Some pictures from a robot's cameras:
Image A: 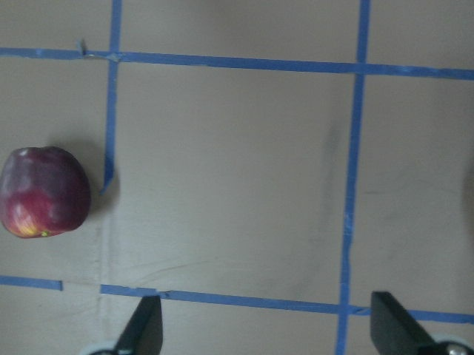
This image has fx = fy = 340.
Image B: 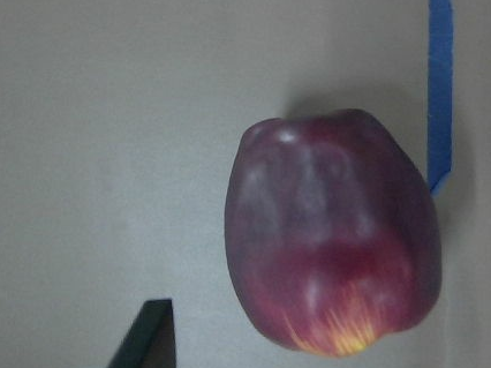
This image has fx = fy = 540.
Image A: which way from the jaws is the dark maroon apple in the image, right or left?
Left.
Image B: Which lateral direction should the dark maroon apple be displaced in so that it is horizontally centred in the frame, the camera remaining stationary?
Left.
